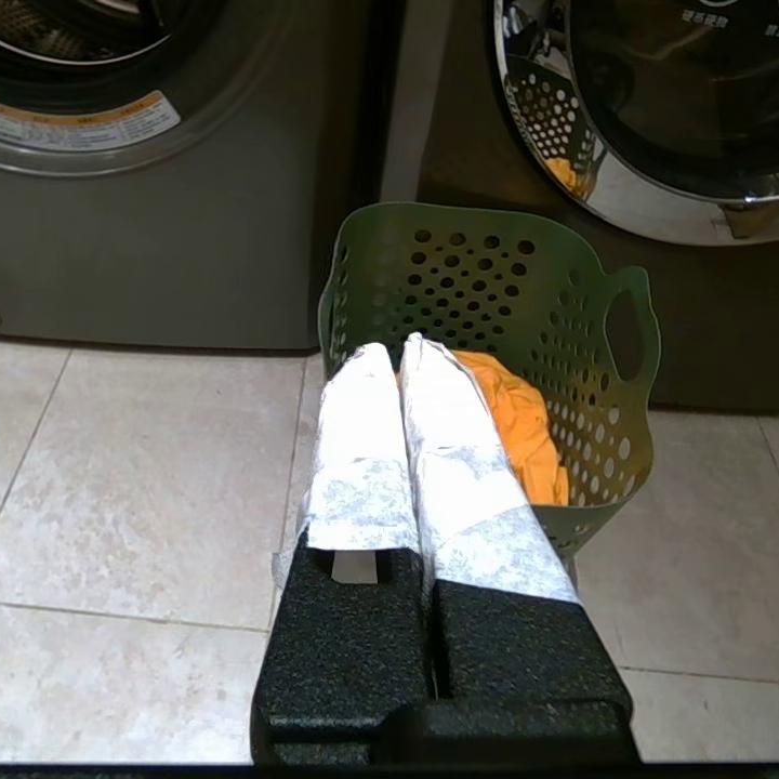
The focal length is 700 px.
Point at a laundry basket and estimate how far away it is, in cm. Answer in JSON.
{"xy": [478, 277], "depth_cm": 83.3}
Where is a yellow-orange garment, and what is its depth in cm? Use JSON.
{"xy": [512, 396], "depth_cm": 76.3}
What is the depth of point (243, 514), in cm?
85.7
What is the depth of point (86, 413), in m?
0.939
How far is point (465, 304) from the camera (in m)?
0.861
